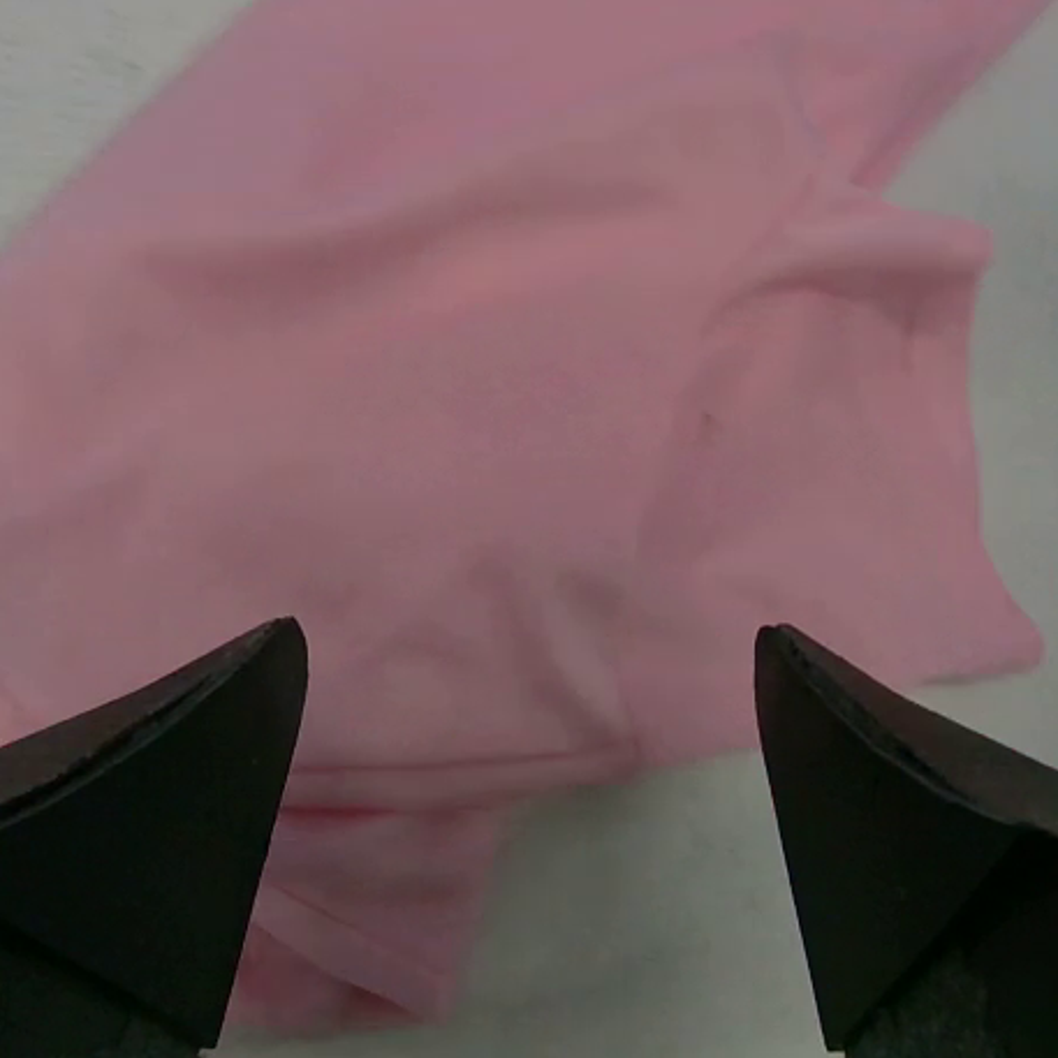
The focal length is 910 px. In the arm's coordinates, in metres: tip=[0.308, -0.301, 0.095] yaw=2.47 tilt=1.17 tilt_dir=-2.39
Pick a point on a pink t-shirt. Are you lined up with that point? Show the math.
Pink t-shirt: at (491, 329)
Spot straight below the gripper: (442, 681)
Gap right in the image ≈ 0.008 m
Gap up in the image ≈ 0.092 m
Image right, in the arm's axes = (cos(yaw), sin(yaw)) = (cos(2.47), sin(2.47)) = (-0.783, 0.622)
Image up, in the arm's axes = (-sin(yaw), cos(yaw)) = (-0.622, -0.783)
Move = gap right * image right + gap up * image up = 0.008 * (-0.783, 0.622) + 0.092 * (-0.622, -0.783) = (-0.063, -0.067) m
Target = tip + move = (0.308, -0.301) + (-0.063, -0.067) = (0.245, -0.368) m
Length of the move = sqrt((-0.063)^2 + (-0.067)^2) = 0.092 m
Lined up (within 0.02 m)? 0.092 >= 0.02, so no
